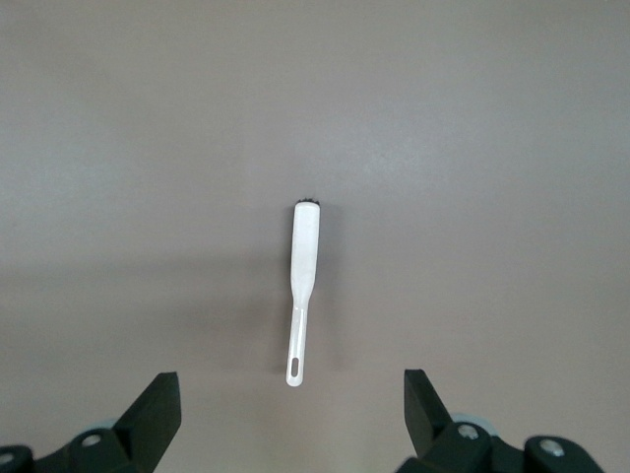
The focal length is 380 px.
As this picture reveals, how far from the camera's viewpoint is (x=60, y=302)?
63.9 cm

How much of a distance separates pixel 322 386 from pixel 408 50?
1.867ft

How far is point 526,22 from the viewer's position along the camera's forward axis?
0.591 meters

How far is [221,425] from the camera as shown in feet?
2.164

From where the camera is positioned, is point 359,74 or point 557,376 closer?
point 359,74

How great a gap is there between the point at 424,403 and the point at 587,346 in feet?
2.225

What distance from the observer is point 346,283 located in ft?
2.081

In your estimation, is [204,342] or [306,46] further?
[204,342]

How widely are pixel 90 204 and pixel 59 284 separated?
14.7 centimetres

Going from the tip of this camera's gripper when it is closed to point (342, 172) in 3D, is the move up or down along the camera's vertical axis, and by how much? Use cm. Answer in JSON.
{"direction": "up", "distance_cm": 16.5}

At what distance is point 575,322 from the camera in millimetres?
638

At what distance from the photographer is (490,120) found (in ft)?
1.990

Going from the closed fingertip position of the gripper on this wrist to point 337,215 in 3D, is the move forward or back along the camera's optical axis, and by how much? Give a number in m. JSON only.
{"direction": "forward", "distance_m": 0.459}

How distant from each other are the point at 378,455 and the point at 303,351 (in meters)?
0.263

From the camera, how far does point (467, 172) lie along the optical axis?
0.615m

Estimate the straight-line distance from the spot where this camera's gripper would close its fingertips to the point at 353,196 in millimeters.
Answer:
479

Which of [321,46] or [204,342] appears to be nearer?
[321,46]

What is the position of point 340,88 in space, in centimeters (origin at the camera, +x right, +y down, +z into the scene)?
(3.6, -23.8, 60.3)

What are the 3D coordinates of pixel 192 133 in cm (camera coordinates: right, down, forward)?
(-20.1, -16.8, 61.2)

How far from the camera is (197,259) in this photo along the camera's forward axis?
0.632 m

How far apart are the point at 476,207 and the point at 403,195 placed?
0.123 meters

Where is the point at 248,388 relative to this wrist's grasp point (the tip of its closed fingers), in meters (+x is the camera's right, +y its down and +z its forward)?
(-0.108, 0.199, 0.489)

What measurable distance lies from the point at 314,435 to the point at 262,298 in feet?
0.852

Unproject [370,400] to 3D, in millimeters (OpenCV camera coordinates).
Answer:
(92, 280, 655)

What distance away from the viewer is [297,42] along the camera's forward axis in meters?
0.597
